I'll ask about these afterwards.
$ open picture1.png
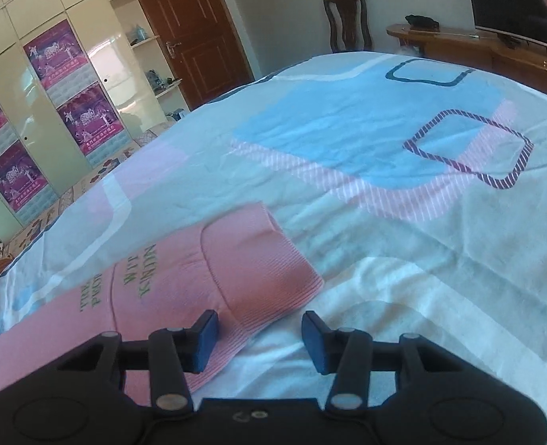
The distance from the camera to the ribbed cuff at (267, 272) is 18 centimeters.
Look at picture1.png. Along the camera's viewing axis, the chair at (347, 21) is 180 centimeters out.
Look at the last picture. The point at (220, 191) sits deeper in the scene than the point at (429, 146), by 4 centimeters.
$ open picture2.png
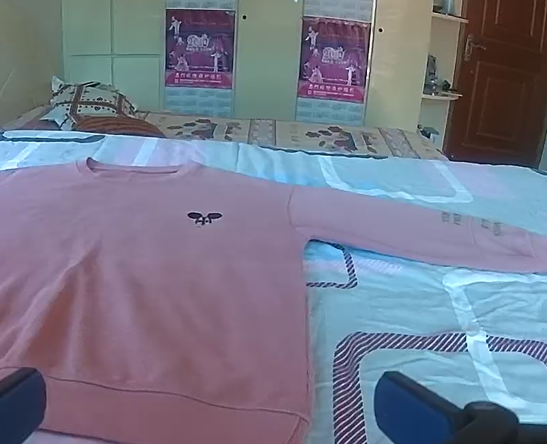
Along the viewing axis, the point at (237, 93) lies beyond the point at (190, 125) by 63 centimeters.
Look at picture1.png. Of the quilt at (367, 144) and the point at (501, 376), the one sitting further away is the quilt at (367, 144).
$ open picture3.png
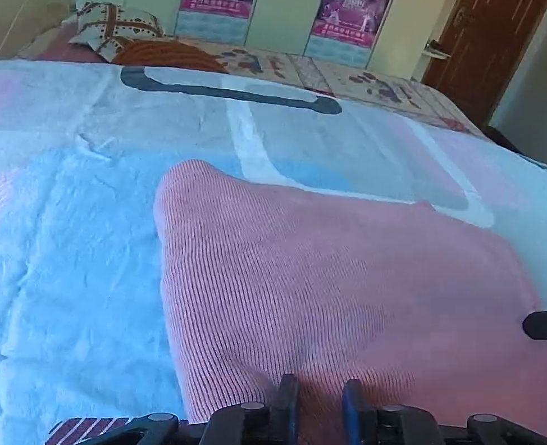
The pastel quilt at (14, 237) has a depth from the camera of 21 centimeters.
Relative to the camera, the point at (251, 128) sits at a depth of 38 centimeters.
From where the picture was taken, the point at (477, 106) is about 326 centimeters away.
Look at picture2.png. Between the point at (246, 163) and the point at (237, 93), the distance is 207 centimeters.
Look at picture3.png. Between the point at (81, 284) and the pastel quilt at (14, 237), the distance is 6 centimeters.
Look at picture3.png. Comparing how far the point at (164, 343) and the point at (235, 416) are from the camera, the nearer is the point at (235, 416).
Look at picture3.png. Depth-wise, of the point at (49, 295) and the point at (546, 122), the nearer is the point at (49, 295).
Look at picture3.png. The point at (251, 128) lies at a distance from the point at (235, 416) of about 31 centimeters.
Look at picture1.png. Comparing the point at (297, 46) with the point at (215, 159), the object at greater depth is the point at (297, 46).
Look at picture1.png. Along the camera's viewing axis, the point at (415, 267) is 16 centimeters out.
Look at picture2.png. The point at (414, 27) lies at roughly 270 centimeters from the camera.
